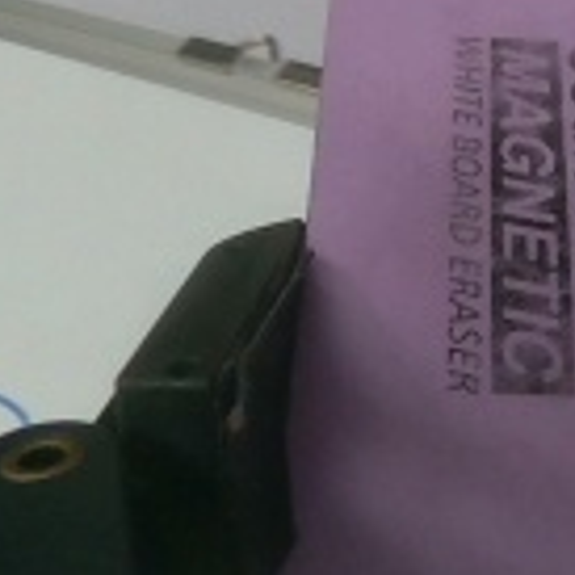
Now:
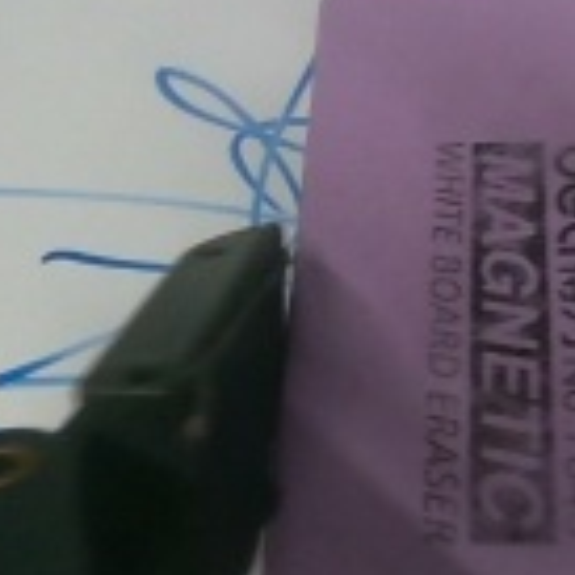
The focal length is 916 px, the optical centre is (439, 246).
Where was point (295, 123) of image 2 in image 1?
out of view
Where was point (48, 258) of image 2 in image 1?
out of view
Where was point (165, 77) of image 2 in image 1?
out of view
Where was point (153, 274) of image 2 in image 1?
out of view
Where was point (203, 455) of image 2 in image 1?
on the gripper
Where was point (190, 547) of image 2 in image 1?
on the gripper
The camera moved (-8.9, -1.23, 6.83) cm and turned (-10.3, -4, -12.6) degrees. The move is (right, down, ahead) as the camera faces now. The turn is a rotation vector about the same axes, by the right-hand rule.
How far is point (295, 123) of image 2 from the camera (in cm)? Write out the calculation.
Match in image 1: out of view, so can't triangulate
Estimated depth ≈ 14.8 cm
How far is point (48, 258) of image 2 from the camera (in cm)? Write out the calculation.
Match in image 1: out of view, so can't triangulate
Estimated depth ≈ 14.1 cm
